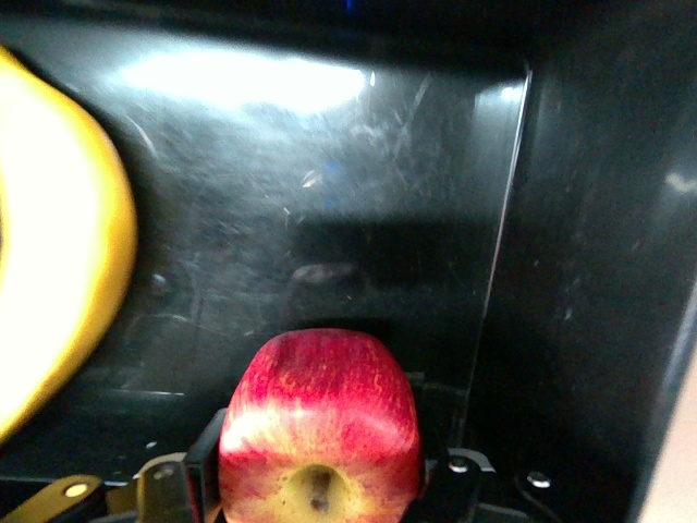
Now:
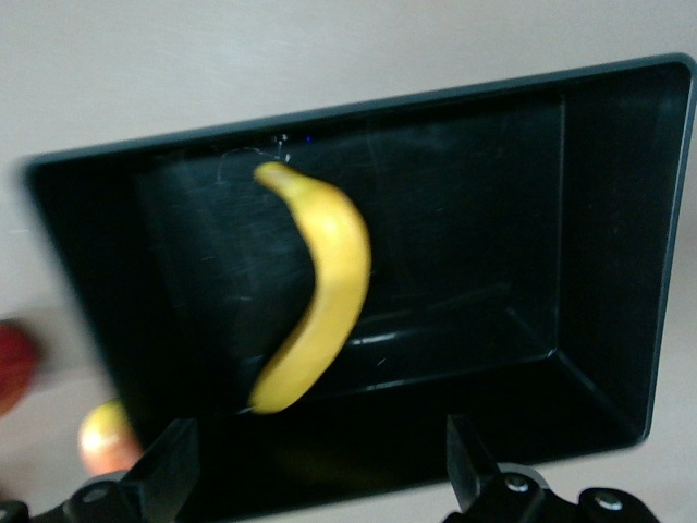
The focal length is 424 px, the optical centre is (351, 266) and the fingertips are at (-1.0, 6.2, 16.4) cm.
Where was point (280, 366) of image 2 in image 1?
out of view
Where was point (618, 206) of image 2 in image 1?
[578, 267]
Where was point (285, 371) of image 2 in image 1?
out of view
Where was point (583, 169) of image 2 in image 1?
[535, 193]
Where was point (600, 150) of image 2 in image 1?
[567, 158]
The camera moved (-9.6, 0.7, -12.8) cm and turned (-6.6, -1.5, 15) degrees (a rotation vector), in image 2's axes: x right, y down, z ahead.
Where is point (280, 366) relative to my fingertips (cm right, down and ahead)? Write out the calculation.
Same point in image 1: out of view, so can't triangulate
Estimated depth ≈ 30.6 cm
Right of the camera = (x - centre x) * depth / focal length = (280 - 351) * 30.6 / 424 = -5.1 cm
Down from the camera = (y - centre y) * depth / focal length = (366 - 266) * 30.6 / 424 = 7.2 cm
Offset = (right, down, depth) - fingertips = (-5.1, 7.2, 30.6) - (-1.0, 6.2, 16.4) = (-4.1, 1.0, 14.2) cm
Between the fingers? no
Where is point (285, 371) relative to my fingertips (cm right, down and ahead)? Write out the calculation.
Same point in image 1: out of view, so can't triangulate
Estimated depth ≈ 30.6 cm
Right of the camera = (x - centre x) * depth / focal length = (285 - 351) * 30.6 / 424 = -4.8 cm
Down from the camera = (y - centre y) * depth / focal length = (371 - 266) * 30.6 / 424 = 7.6 cm
Offset = (right, down, depth) - fingertips = (-4.8, 7.6, 30.6) - (-1.0, 6.2, 16.4) = (-3.8, 1.4, 14.2) cm
Between the fingers? no
